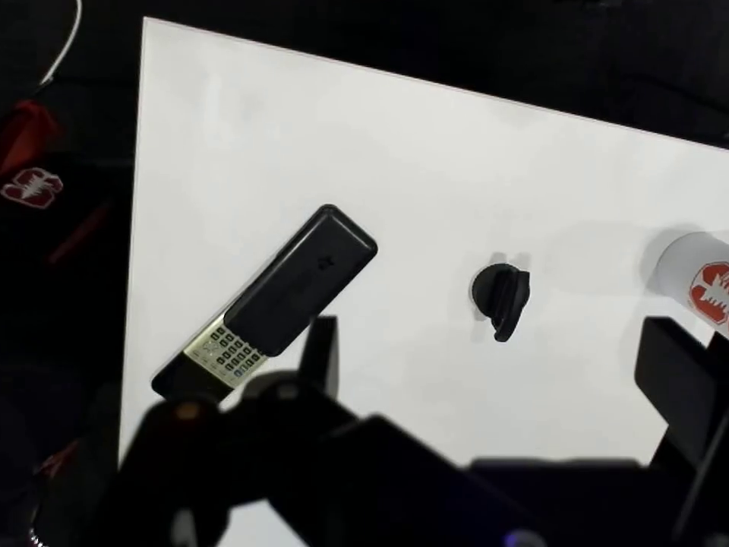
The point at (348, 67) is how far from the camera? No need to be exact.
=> 58 centimeters
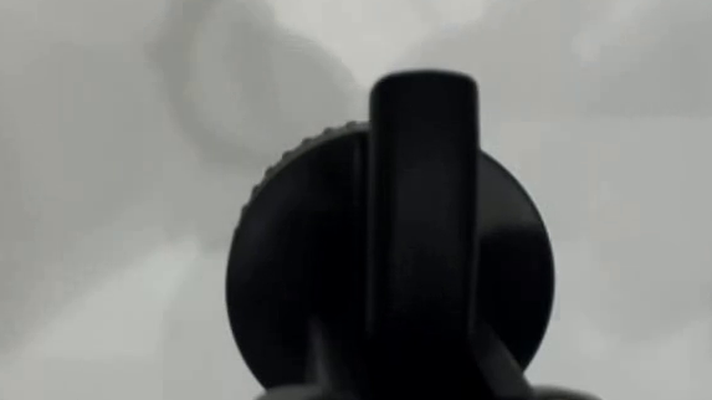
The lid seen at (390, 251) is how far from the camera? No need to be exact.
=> 15 centimeters
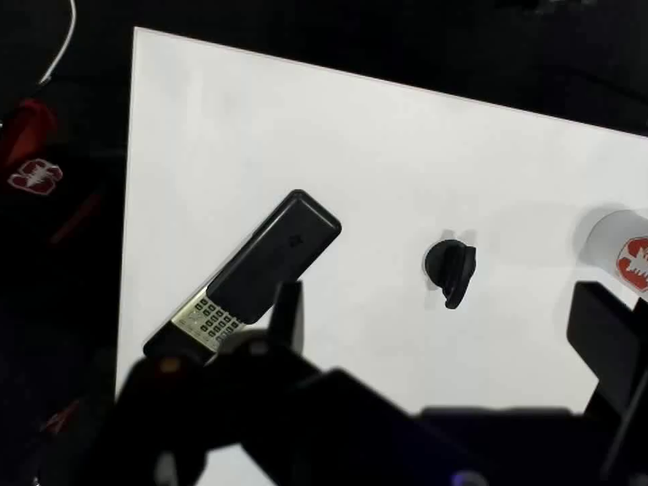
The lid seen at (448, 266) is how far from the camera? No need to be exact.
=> 67 centimeters
